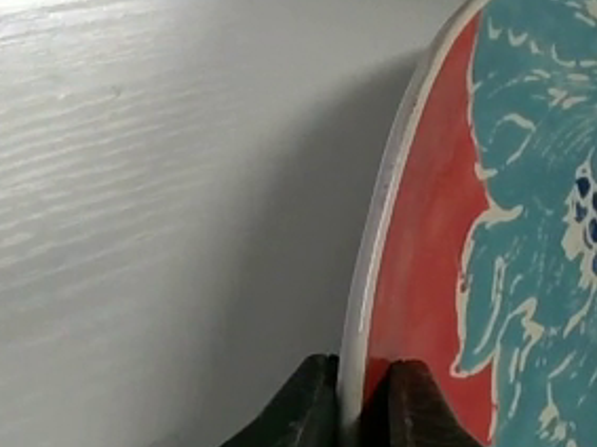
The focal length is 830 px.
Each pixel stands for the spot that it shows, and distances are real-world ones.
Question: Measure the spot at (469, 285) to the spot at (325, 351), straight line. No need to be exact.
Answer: 3 cm

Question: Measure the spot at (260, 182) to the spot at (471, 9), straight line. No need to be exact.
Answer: 5 cm

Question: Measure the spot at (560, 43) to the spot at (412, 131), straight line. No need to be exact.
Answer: 7 cm

